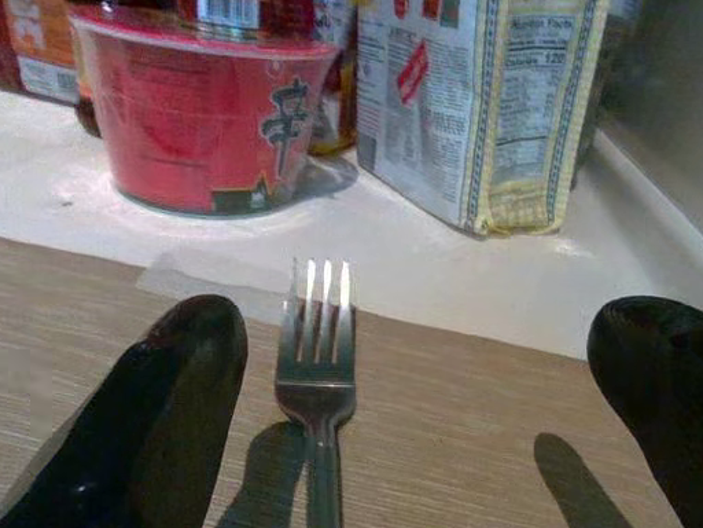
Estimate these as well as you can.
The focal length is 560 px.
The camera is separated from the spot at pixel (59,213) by 10.6 in.
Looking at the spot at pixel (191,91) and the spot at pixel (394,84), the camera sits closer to the spot at pixel (191,91).
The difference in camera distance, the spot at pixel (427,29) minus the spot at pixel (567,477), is 5.4 in.
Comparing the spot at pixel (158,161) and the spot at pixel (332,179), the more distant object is the spot at pixel (332,179).
